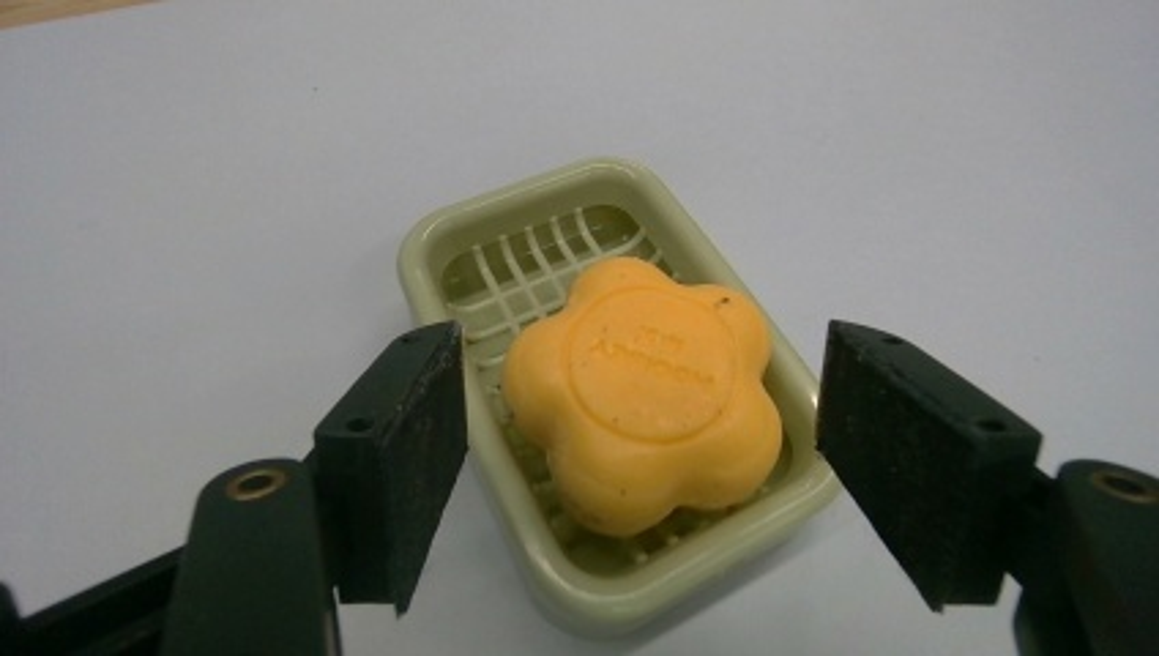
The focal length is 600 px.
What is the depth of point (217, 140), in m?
0.230
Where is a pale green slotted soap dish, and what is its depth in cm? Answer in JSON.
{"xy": [452, 247], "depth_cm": 17.6}
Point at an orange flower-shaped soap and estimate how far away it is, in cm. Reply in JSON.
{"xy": [643, 397], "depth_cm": 12.5}
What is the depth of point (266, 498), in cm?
6.4
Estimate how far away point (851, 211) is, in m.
0.221
